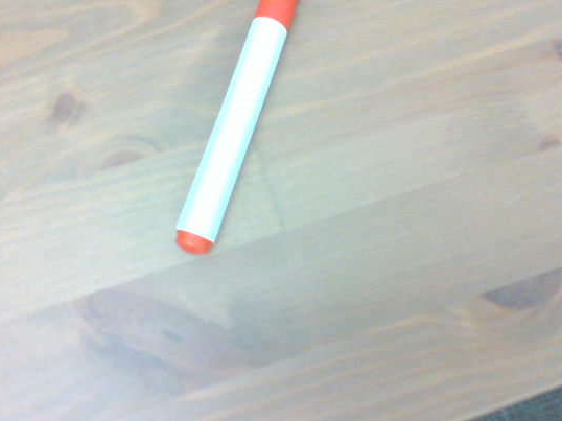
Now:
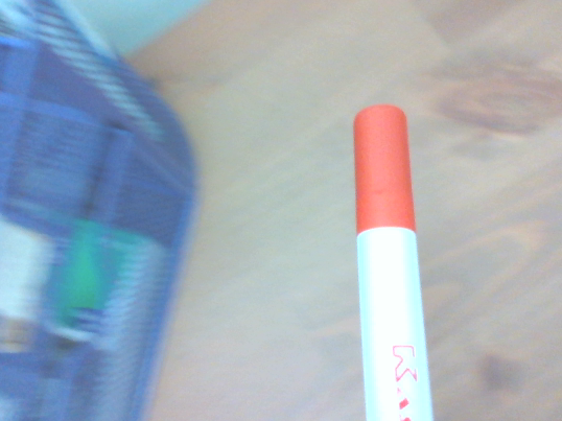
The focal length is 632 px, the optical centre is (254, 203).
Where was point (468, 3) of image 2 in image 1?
out of view
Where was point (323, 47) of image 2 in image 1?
out of view
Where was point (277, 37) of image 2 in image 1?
out of view
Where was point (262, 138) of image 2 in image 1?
out of view
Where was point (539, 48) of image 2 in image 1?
out of view
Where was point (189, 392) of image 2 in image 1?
out of view
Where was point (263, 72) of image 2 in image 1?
out of view
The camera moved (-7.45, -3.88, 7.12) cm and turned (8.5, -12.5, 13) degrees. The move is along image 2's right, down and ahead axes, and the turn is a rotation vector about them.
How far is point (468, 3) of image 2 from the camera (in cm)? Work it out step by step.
Match in image 1: out of view, so can't triangulate
Depth ≈ 23.6 cm
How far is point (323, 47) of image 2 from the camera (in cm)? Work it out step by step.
Match in image 1: out of view, so can't triangulate
Depth ≈ 24.4 cm
